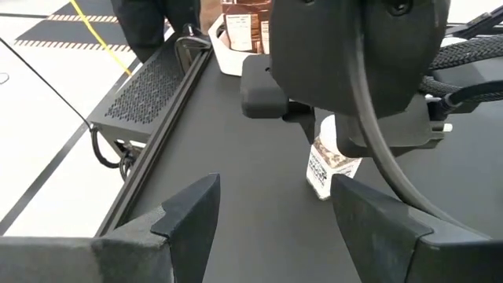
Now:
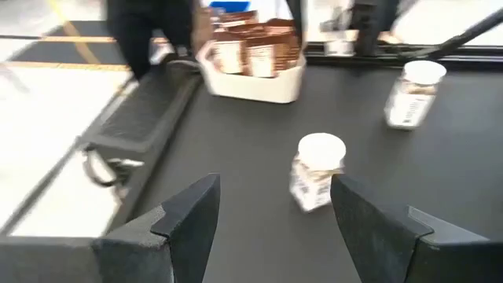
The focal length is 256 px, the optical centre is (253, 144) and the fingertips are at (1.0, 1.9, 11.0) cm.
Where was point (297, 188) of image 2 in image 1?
[314, 173]
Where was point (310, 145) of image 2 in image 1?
[331, 126]
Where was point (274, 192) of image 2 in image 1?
[288, 178]
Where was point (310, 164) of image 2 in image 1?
[332, 148]
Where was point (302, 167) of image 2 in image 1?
[322, 150]
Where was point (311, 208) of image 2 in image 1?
[326, 196]
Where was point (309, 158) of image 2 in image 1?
[330, 141]
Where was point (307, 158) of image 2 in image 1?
[328, 141]
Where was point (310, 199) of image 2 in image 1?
[327, 185]
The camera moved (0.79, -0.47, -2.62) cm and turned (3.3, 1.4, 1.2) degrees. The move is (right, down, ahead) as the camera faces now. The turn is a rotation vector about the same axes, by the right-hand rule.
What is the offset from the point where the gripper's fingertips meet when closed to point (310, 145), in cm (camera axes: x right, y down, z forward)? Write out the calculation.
Same point in image 1: (331, 126)
Lens distortion: small
Without the rotation = (331, 126) rotated by (-3.3, -1.4, -1.2) degrees = (324, 139)
Shift in x = 324 − 310 = 14 px
Pixels from centre = 324 − 253 = 71 px
Depth = (focal length × move right − pixels from centre × move ahead) / shift = (256 × 0.79 − 71 × (-2.62)) / 14 = (202.24 − (-186.02)) / 14 = 388.26 / 14 = 27.7 cm
Right of the camera = (x − centre x) × depth / focal length = (310 − 253) × 27.7 / 256 = 6.2 cm
Down from the camera = (y − centre y) × depth / focal length = (145 − 144) × 27.7 / 256 = 0.1 cm
From the fingertips = (right, down, depth) − fingertips = (6.2, 0.1, 27.7) − (1.0, 1.9, 11.0) = (5.2, -1.8, 16.7) cm
Between the fingers? no
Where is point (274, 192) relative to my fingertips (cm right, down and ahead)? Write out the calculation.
Same point in image 1: (288, 178)
Lens distortion: small
Without the rotation = (288, 178) rotated by (-3.3, -1.4, -1.2) degrees = (283, 192)
Shift in x = 283 − 274 = 9 px, too small to triangulate
Depth by eye ≈ 36.8 cm
Right of the camera = (x − centre x) × depth / focal length = (274 − 253) × 36.8 / 256 = 3.0 cm
Down from the camera = (y − centre y) × depth / focal length = (192 − 144) × 36.8 / 256 = 6.9 cm
From the fingertips = (right, down, depth) − fingertips = (3.0, 6.9, 36.8) − (1.0, 1.9, 11.0) = (2.0, 5.0, 25.8) cm
Between the fingers? no
